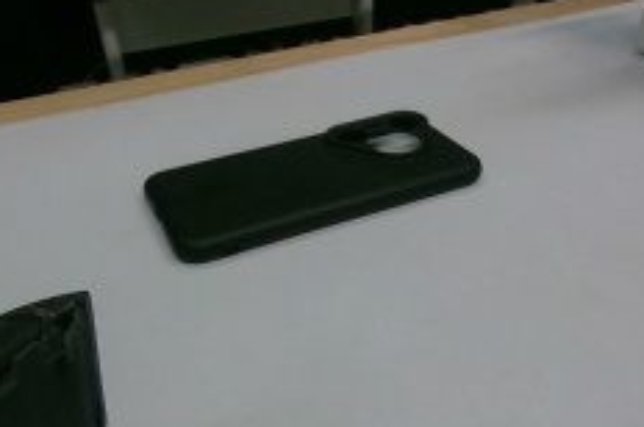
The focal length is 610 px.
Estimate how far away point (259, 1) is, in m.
1.704
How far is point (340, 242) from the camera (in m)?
0.278
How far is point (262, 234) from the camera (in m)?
0.274
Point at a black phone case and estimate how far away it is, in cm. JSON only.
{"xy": [242, 201], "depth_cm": 28.9}
